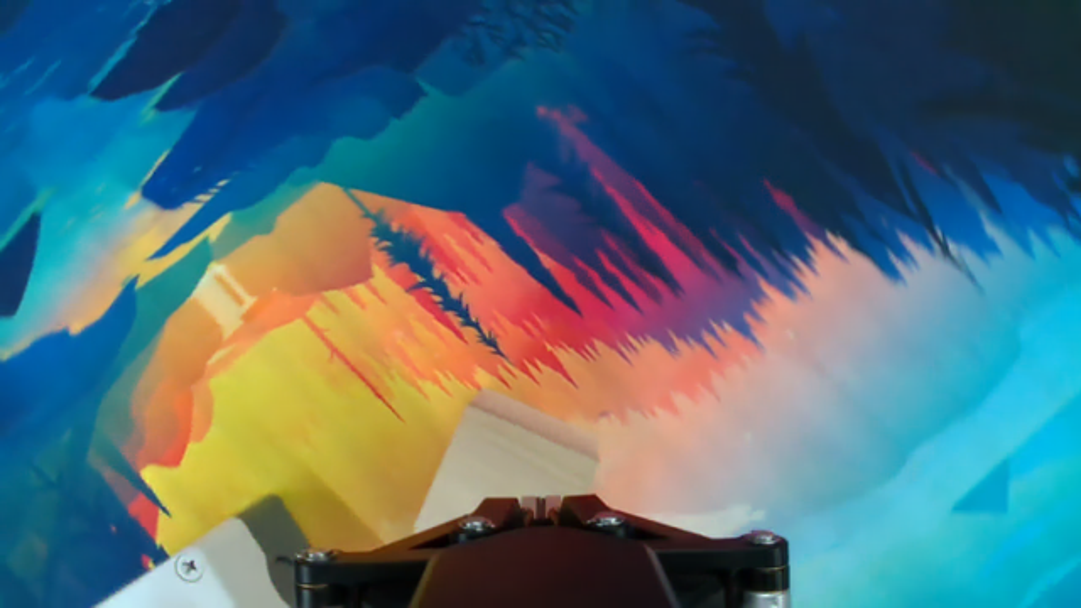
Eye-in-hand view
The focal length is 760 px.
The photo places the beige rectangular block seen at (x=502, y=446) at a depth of 0.31 metres.
